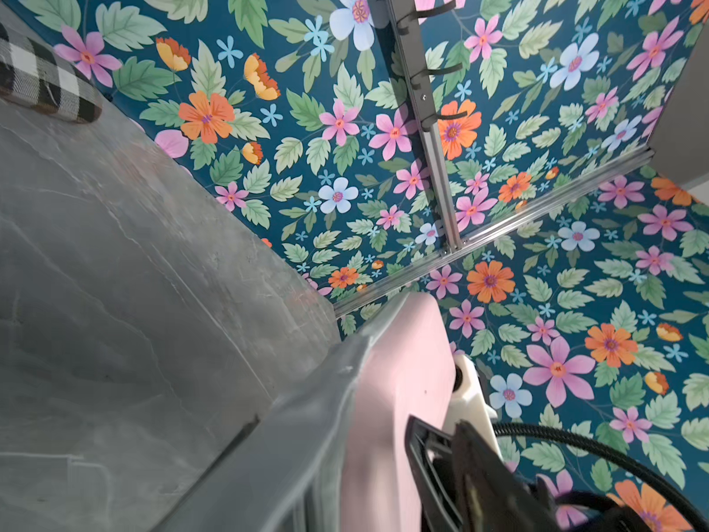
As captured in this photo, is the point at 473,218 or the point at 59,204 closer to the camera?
the point at 59,204

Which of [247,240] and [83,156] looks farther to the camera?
[247,240]

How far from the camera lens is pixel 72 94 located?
29.6 cm

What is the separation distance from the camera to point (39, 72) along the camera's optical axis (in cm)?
26.9

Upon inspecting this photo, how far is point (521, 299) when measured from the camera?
75.3 cm

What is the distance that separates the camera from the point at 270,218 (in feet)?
2.03

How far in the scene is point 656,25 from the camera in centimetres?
52.3

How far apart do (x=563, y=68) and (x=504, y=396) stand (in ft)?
2.09

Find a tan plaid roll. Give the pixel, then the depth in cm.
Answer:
(21,69), 25.8 cm

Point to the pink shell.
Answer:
(403, 368)

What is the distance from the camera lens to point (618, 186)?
0.77m

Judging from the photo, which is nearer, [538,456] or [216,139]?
[216,139]

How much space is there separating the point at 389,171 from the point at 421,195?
0.11 metres

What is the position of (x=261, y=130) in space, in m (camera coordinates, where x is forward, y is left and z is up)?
(0.489, 0.150, 0.206)

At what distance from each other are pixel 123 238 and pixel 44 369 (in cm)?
14.3

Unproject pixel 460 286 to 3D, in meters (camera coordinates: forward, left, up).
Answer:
(0.837, -0.302, -0.055)

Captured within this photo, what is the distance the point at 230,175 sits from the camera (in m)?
0.53

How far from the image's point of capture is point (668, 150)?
2.466ft

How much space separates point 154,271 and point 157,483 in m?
0.19
